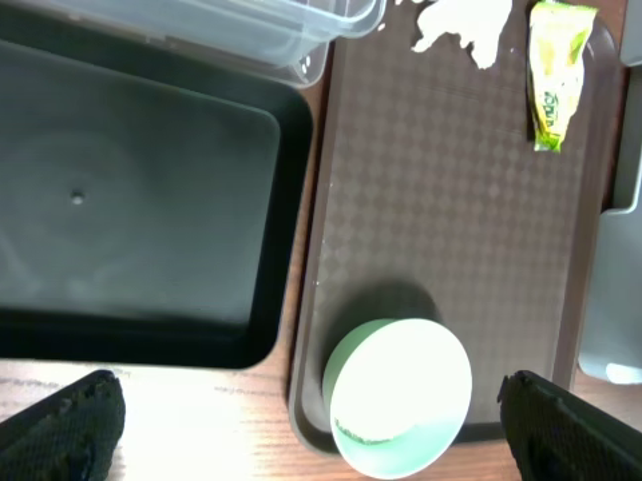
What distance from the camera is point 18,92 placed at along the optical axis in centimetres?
25.2

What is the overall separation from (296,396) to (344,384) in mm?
38

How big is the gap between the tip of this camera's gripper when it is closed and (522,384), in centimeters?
4.4

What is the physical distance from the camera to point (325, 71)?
12.79 inches

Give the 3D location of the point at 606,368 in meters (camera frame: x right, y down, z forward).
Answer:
(0.282, 0.126, 0.432)

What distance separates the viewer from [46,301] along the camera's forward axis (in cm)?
26.5

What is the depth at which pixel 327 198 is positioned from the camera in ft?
1.09

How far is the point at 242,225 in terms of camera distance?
1.013 feet

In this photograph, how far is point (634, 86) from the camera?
43.5 centimetres

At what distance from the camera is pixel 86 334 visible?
27.3cm

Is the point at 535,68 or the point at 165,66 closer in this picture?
the point at 165,66

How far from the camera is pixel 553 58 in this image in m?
0.40

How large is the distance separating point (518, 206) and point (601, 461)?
376 mm

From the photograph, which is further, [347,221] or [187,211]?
[347,221]

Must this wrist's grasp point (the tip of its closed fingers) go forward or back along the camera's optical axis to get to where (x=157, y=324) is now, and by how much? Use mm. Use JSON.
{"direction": "forward", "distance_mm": 196}

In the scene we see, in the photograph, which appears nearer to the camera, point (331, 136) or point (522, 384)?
point (522, 384)

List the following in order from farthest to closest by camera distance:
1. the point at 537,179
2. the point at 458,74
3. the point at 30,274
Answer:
the point at 537,179 → the point at 458,74 → the point at 30,274

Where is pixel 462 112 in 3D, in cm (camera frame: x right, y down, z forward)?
(12.1, -11.0, 37.5)

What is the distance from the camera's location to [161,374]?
0.29m

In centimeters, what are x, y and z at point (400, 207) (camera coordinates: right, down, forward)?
(6.5, -2.7, 35.8)

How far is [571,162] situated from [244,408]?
0.38 m

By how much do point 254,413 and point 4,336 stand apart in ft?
0.56

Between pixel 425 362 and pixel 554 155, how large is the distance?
0.24 m

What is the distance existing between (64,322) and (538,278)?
40.2cm

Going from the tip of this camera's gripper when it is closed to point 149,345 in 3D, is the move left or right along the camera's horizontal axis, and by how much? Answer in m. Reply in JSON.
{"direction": "left", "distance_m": 0.110}

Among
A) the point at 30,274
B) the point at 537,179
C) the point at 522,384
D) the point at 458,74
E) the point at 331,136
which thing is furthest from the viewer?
the point at 537,179

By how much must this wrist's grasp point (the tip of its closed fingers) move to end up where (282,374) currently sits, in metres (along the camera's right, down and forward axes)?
(-0.026, 0.068, 0.233)
